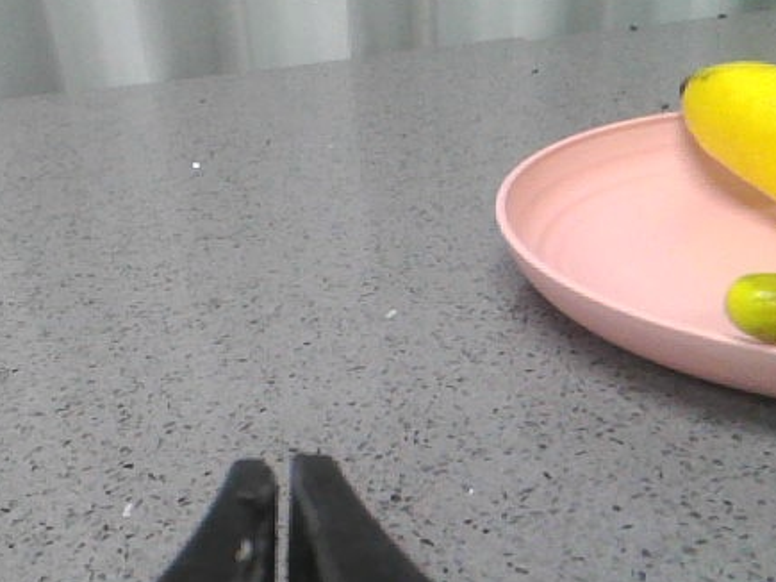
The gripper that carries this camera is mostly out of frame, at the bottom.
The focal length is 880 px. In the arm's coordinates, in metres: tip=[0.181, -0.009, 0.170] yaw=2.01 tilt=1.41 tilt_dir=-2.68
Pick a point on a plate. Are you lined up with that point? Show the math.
Plate: at (625, 224)
Where the gripper would land if it went straight down: below the picture
Error right in the picture ≈ 0.131 m
Error up in the picture ≈ 0.222 m
Picture right, in the arm's axes = (cos(yaw), sin(yaw)) = (cos(2.01), sin(2.01)) = (-0.425, 0.905)
Picture up, in the arm's axes = (-sin(yaw), cos(yaw)) = (-0.905, -0.425)
Move = error right × picture right + error up × picture up = 0.131 × (-0.425, 0.905) + 0.222 × (-0.905, -0.425) = (-0.257, 0.024) m
Target = tip + move = (0.181, -0.009) + (-0.257, 0.024) = (-0.076, 0.015) m
Distance to move = √((-0.257)² + 0.024²) = 0.258 m
Lined up (within 0.02 m)? 0.258 ≥ 0.02, so no
